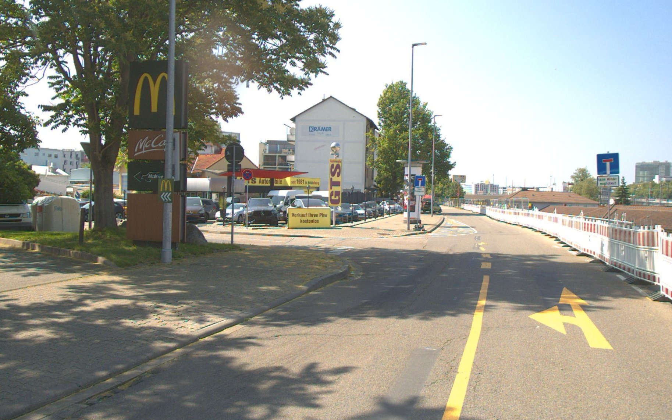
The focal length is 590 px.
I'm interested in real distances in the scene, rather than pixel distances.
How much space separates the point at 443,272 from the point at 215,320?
7113 millimetres

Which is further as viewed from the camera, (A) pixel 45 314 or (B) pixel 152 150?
(B) pixel 152 150

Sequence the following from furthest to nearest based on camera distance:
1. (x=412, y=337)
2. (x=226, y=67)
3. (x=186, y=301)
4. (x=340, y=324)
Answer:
(x=226, y=67) > (x=186, y=301) > (x=340, y=324) > (x=412, y=337)

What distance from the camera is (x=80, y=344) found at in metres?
6.31

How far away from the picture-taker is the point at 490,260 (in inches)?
638

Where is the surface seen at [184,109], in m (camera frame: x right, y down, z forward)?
(-3.65, -2.30, 14.25)

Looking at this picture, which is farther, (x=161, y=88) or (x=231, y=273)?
(x=161, y=88)

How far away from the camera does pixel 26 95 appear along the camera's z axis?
14112 mm

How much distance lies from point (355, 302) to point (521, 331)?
10.2 ft

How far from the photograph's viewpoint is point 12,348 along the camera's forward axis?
5.97 metres

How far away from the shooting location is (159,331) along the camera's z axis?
23.3ft

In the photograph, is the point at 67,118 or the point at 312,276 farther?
the point at 67,118

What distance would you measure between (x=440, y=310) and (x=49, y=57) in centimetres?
1061

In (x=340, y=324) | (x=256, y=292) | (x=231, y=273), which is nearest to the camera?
(x=340, y=324)

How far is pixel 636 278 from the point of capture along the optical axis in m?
12.0

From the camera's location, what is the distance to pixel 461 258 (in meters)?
17.1

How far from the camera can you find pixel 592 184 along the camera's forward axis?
689 inches

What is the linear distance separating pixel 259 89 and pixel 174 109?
553 cm

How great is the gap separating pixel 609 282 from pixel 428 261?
519cm

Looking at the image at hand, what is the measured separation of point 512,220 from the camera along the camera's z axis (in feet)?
151

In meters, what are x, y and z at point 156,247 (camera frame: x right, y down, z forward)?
(-4.33, 0.87, 14.36)

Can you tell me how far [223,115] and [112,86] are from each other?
9.87 feet

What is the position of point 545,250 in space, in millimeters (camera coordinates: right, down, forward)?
(7050, 1294, 19983)
